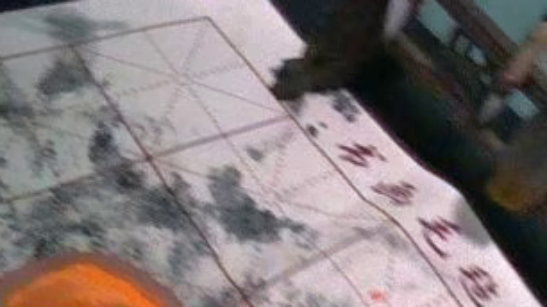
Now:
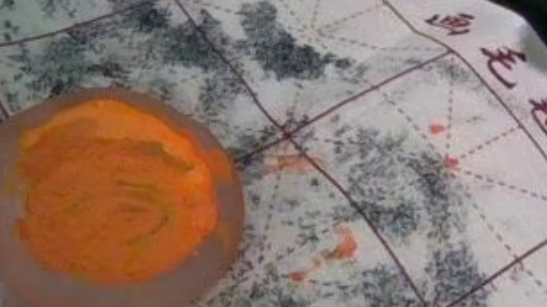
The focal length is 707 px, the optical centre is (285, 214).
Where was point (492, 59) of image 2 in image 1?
[429, 230]
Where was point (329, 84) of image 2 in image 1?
[285, 248]
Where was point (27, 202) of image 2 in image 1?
out of view
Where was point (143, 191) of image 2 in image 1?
out of view
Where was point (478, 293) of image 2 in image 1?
out of view
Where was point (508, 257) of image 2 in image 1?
out of view
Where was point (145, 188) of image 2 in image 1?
out of view
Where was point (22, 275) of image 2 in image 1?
out of view
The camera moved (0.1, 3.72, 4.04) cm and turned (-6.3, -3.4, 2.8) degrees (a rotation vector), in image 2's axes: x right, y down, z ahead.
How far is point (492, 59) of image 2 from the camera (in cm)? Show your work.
In image 1: (429, 230)
Lens distortion: small
With the camera's turn undone = (429, 230) rotated by (6.3, 3.4, -2.8) degrees = (473, 144)
Disparity in y = 144 - 59 = 85 px
Pixels from centre = 144 - 214 = -70 px
Depth = (focal length * move down - pixels from centre * move ahead) / disparity = (707 * 3.72 - (-70) * 4.04) / 85 = (2630.04 - (-282.8)) / 85 = 2912.84 / 85 = 34.3 cm
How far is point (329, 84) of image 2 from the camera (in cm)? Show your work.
In image 1: (285, 248)
Lens distortion: small
With the camera's turn undone = (285, 248) rotated by (6.3, 3.4, -2.8) degrees = (327, 169)
Disparity in y = 169 - 84 = 85 px
Pixels from centre = 169 - 214 = -45 px
Depth = (focal length * move down - pixels from centre * move ahead) / disparity = (707 * 3.72 - (-45) * 4.04) / 85 = (2630.04 - (-181.8)) / 85 = 2811.84 / 85 = 33.1 cm
